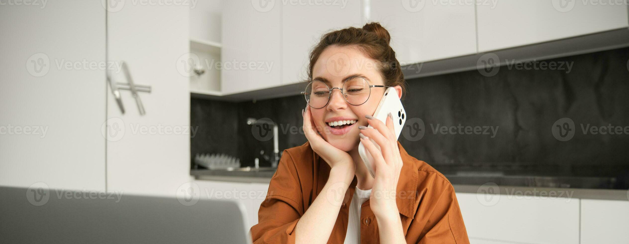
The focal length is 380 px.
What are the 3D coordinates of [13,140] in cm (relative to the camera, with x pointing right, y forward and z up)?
(-154, 195, -10)

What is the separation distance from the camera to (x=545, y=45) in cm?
165

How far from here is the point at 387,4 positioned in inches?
78.7

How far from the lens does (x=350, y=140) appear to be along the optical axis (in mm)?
1029

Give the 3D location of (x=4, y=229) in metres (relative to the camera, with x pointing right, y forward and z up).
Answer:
(-0.42, 0.52, -0.15)

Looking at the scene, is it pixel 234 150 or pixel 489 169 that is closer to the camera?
pixel 489 169

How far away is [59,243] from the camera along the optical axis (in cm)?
46

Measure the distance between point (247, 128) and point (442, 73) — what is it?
166 centimetres

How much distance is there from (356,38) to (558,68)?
132cm

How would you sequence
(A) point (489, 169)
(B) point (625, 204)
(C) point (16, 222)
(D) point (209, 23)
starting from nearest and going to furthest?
(C) point (16, 222)
(B) point (625, 204)
(A) point (489, 169)
(D) point (209, 23)

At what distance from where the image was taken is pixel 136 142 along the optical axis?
7.47 ft

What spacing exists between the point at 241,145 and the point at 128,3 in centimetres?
139

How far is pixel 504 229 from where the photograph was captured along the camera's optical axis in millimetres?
1448

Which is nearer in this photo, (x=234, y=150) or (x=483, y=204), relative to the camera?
(x=483, y=204)

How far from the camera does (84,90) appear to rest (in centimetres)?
213

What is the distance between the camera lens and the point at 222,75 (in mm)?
2859

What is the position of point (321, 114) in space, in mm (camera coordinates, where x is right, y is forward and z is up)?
(19, 1062, 20)

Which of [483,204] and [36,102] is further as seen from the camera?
[36,102]

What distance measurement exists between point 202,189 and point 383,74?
179 cm

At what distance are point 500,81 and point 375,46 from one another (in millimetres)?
1217

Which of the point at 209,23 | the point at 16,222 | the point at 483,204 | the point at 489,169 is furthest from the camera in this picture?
the point at 209,23

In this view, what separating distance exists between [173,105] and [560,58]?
2.21 meters

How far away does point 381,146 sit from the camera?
91cm
